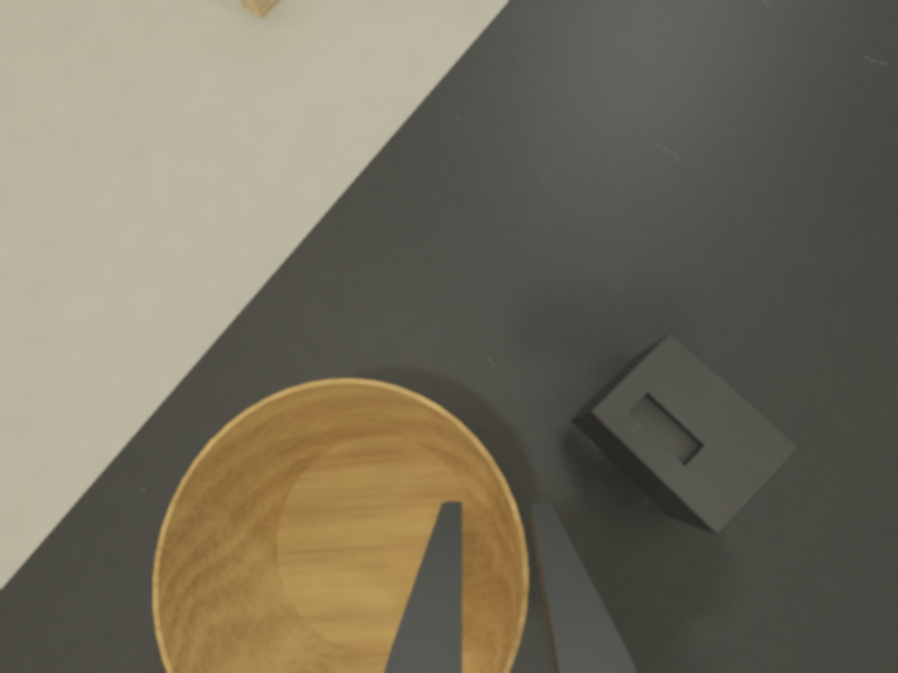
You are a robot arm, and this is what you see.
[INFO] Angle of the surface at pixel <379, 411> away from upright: 21°
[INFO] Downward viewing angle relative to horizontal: 76°
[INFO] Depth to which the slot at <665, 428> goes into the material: 0.6 cm
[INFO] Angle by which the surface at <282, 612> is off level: 61°
